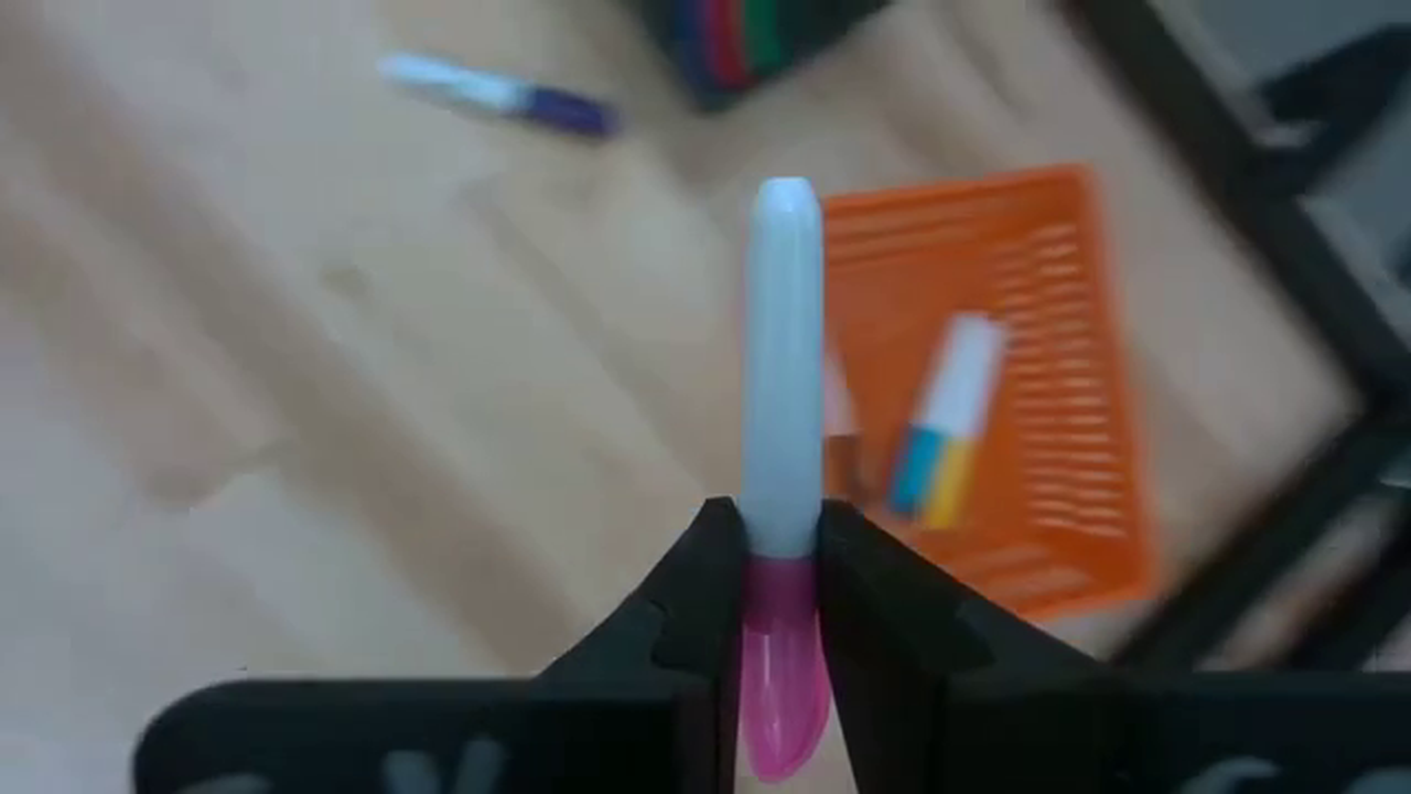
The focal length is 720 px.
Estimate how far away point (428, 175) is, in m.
0.273
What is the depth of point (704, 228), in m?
0.285
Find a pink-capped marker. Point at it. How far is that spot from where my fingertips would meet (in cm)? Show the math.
Where the fingertips would meet: at (777, 522), depth ≈ 10.9 cm
Pink-capped marker: at (785, 693), depth ≈ 10.5 cm
Forward = object depth − fingertip depth = 10.5 − 10.9 = -0.4 cm
Right of the fingertips ≈ 0.1 cm
Down from the fingertips ≈ 2.5 cm
Total distance = √(forward² + right² + down²) = √((-0.4)² + 0.1² + 2.5²) = 2.5 cm
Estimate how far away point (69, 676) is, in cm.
25.7
